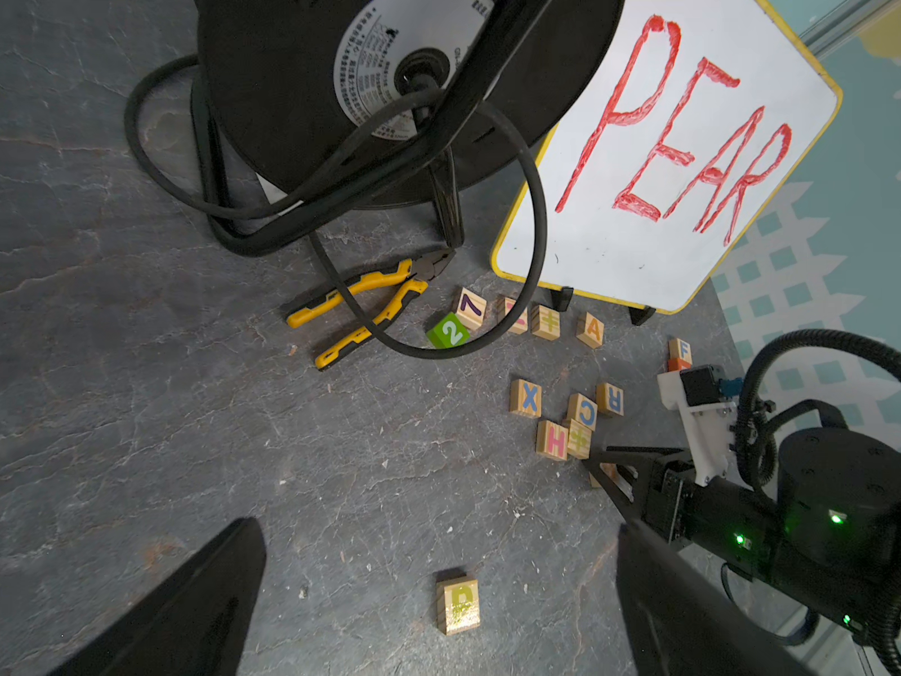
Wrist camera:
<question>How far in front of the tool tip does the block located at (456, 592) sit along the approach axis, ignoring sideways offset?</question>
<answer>10.7 centimetres</answer>
